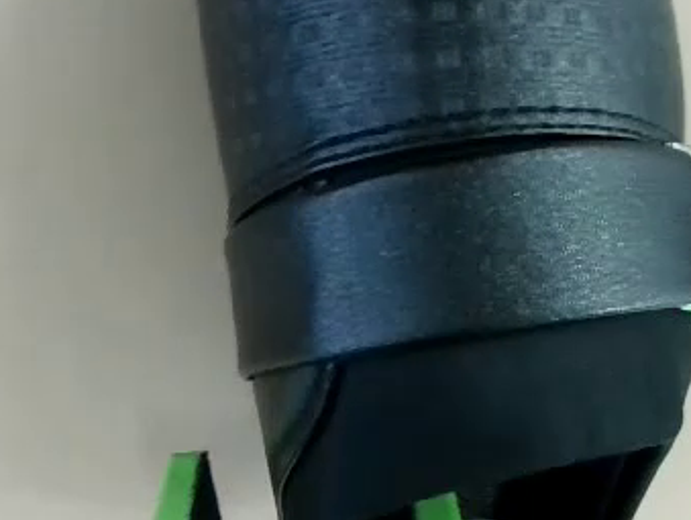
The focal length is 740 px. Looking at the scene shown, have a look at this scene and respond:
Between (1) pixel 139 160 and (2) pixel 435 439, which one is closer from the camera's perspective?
(2) pixel 435 439

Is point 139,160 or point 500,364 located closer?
point 500,364

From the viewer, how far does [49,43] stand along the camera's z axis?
5.69 inches

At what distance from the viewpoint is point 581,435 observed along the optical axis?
0.092 m

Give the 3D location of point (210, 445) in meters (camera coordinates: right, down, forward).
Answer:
(-0.039, 0.054, 0.208)

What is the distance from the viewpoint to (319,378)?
9.8cm

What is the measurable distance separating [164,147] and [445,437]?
0.100 metres

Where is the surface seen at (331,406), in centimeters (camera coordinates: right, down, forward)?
(-0.2, 1.9, 9.7)

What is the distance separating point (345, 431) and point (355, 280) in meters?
0.020

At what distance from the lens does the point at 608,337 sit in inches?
3.62

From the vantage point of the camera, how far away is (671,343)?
0.098m

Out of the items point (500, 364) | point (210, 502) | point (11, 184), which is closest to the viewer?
point (500, 364)

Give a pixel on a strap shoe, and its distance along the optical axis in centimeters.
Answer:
[443,88], 9.2 centimeters

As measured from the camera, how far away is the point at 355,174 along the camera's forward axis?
95 mm

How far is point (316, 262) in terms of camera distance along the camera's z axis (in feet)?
0.315

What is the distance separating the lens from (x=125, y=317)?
7.14 inches

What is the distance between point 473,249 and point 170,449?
0.145 metres
